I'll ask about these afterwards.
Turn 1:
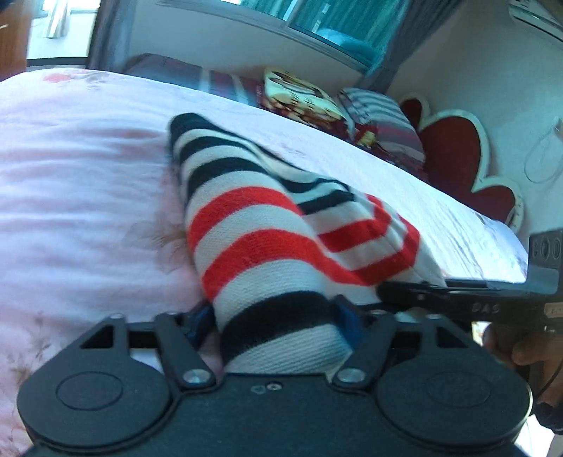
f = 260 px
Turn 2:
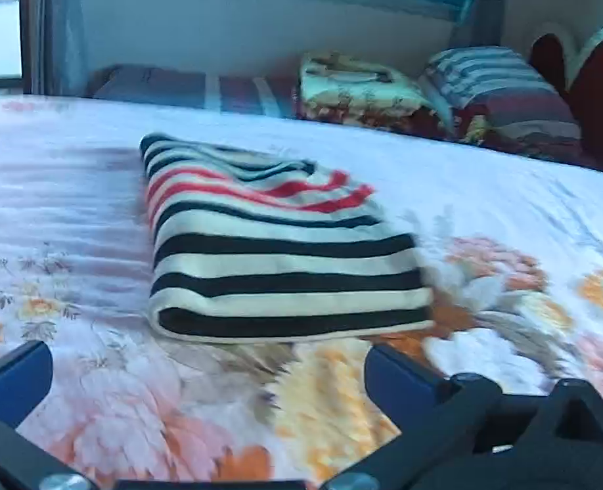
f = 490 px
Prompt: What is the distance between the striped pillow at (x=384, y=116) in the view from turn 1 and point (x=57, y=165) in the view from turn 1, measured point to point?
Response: about 1.604 m

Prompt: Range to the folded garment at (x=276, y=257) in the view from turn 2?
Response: about 0.341 m

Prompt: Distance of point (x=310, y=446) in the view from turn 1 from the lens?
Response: about 0.041 m

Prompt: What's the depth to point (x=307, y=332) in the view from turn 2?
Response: about 0.339 m

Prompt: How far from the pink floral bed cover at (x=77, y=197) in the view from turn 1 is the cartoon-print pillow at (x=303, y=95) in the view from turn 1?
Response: about 1.300 m

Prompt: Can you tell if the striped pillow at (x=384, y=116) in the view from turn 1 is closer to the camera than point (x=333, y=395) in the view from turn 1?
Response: no

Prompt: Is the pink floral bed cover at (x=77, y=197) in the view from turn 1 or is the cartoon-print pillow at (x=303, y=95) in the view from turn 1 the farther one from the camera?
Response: the cartoon-print pillow

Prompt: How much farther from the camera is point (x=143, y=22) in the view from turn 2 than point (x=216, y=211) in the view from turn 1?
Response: 1.674 m

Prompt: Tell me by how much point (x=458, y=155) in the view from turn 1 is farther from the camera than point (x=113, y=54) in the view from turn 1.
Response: about 0.285 m

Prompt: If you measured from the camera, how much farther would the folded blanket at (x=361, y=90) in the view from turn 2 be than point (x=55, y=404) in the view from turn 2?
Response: about 1.291 m

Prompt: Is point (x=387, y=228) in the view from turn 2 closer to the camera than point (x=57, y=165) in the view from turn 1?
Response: no

